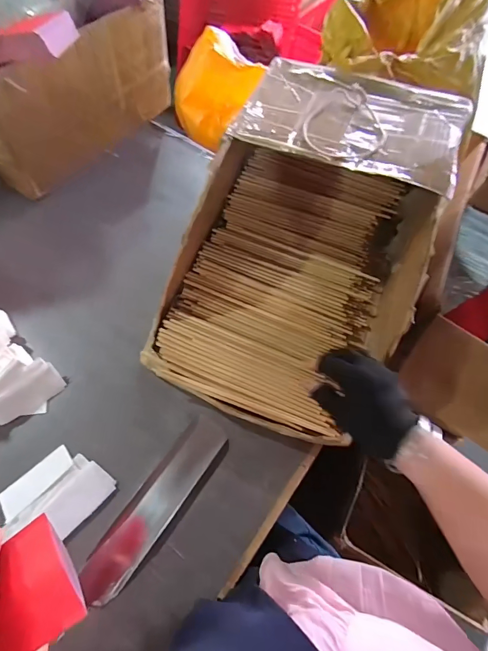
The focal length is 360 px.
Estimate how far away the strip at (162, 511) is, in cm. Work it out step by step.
Edges: (214, 422), (85, 601)
Real span ≈ 28.3 cm
Apparent span = √((214 − 85)² + (601 − 422)²) = 221 px
Distance from the camera = focal length × real span ÷ apparent span = 360 × 28.3 ÷ 221 = 46.1 cm
